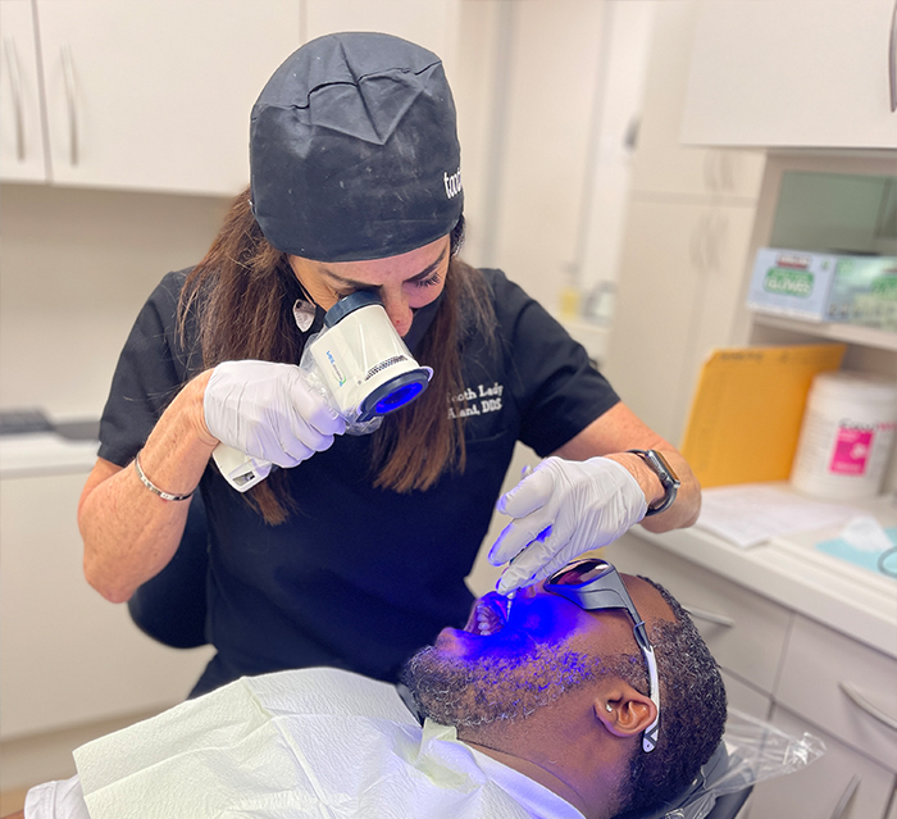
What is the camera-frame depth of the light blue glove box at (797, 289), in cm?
161.2
